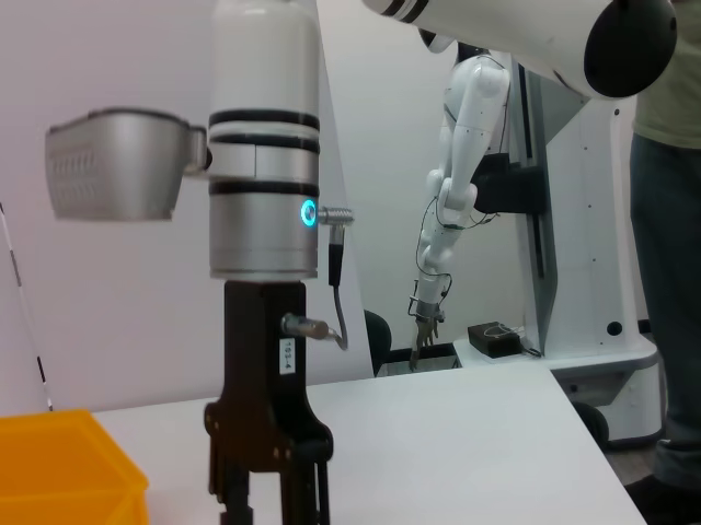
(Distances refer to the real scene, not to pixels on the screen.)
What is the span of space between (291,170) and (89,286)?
1.779ft

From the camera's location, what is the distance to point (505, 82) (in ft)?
5.78

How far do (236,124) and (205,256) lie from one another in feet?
1.55

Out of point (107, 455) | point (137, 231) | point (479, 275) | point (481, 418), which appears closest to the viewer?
point (107, 455)

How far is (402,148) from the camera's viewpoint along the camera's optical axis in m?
2.49

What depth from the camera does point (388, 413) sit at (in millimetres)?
676

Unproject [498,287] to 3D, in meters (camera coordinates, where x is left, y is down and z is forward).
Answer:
(-0.618, 0.087, 2.645)

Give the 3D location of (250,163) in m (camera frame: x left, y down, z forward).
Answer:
(0.046, -0.051, 0.335)

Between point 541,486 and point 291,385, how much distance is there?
0.26 meters

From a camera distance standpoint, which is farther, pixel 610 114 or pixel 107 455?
pixel 610 114

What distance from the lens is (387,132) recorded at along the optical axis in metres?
2.48

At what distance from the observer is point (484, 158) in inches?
77.59

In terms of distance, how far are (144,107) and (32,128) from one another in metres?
0.13

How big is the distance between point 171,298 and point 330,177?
0.24 m

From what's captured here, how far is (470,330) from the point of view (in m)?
2.19

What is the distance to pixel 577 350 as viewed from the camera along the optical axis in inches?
80.10

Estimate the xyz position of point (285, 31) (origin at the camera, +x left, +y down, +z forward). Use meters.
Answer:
(0.029, -0.117, 0.335)

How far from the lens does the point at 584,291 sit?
1.98 metres

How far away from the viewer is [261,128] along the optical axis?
1.095ft

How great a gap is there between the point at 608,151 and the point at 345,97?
3.230ft

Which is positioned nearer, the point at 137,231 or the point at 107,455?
the point at 107,455

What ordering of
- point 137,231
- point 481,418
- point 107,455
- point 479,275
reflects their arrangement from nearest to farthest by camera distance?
point 107,455 → point 481,418 → point 137,231 → point 479,275

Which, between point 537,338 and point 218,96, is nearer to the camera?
point 218,96
